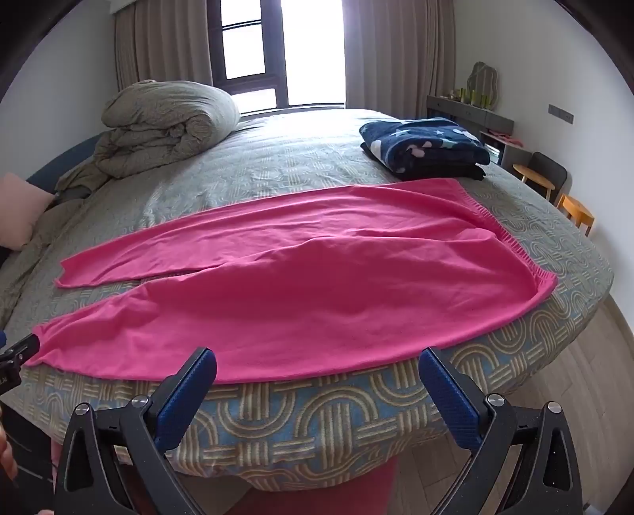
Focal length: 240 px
Question: What's the depth to the starry navy blanket near [426, 145]?
[1] 132.5 cm
[2] 39.2 cm
[3] 72.1 cm
Answer: [2]

Question: How far is the spot at [259, 239] from where the picture was taken?
[1] 10.8 cm
[2] 15.6 cm
[3] 32.4 cm
[4] 22.5 cm
Answer: [3]

Question: What distance separates the spot at [473, 336] from the camera?
[1] 113.5 cm
[2] 19.2 cm
[3] 34.7 cm
[4] 62.7 cm
Answer: [2]

Question: Need depth of the spot at [243, 310] from the camera.
[1] 23.1 cm
[2] 11.0 cm
Answer: [1]

Question: Camera distance of the spot at [275, 128]?
[1] 180.9 cm
[2] 95.2 cm
Answer: [2]

Question: Say whether the spot at [221, 224] is located less than 15 cm from the camera that shot this.
[1] No
[2] Yes
Answer: [1]

